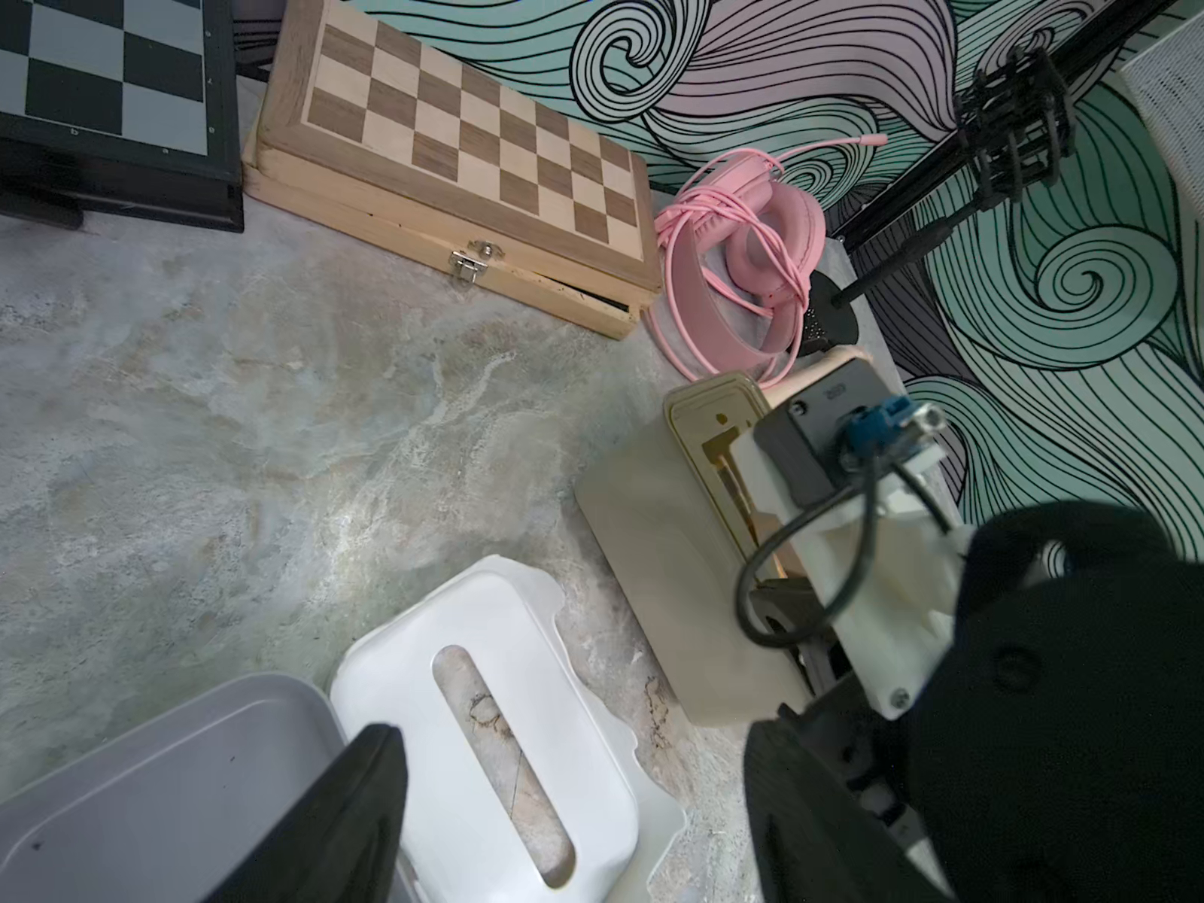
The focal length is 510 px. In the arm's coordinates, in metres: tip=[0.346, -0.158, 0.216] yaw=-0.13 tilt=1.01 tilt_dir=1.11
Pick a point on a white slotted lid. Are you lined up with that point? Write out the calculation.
White slotted lid: at (410, 703)
Where the gripper would land if it went straight down: (389, 735)
Error right in the picture ≈ 0.008 m
Error up in the picture ≈ 0.014 m
Picture right, in the arm's axes = (cos(yaw), sin(yaw)) = (cos(-0.13), sin(-0.13)) = (0.992, -0.130)
Picture up, in the arm's axes = (-sin(yaw), cos(yaw)) = (0.130, 0.992)
Move = error right × picture right + error up × picture up = 0.008 × (0.992, -0.130) + 0.014 × (0.130, 0.992) = (0.010, 0.013) m
New position = tip + move = (0.346, -0.158) + (0.010, 0.013) = (0.356, -0.145) m
Distance to move = √(0.010² + 0.013²) = 0.016 m
Lined up (within 0.02 m)? 0.016 < 0.02, so yes
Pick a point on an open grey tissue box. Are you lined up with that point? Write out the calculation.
Open grey tissue box: at (135, 783)
Where the gripper would land if it went straight down: (389, 735)
Error right in the picture ≈ -0.100 m
Error up in the picture ≈ -0.017 m
Picture right, in the arm's axes = (cos(yaw), sin(yaw)) = (cos(-0.13), sin(-0.13)) = (0.992, -0.130)
Picture up, in the arm's axes = (-sin(yaw), cos(yaw)) = (0.130, 0.992)
Move = error right × picture right + error up × picture up = -0.100 × (0.992, -0.130) + (-0.017) × (0.130, 0.992) = (-0.101, -0.004) m
New position = tip + move = (0.346, -0.158) + (-0.101, -0.004) = (0.245, -0.162) m
Distance to move = √((-0.101)² + (-0.004)²) = 0.101 m
Lined up (within 0.02 m)? 0.101 ≥ 0.02, so no
